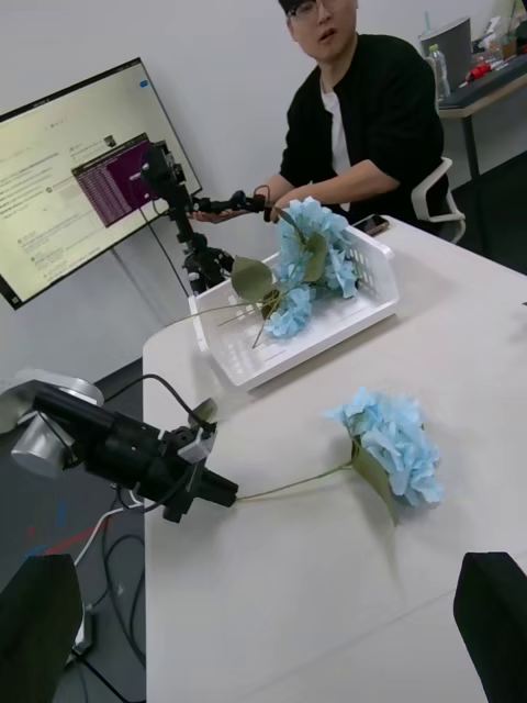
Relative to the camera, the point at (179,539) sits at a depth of 60 cm.
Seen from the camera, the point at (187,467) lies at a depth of 55 cm.
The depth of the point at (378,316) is 76 cm.
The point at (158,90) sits 209 cm from the camera.
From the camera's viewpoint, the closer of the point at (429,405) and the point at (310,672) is the point at (310,672).
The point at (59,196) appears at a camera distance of 184 cm.
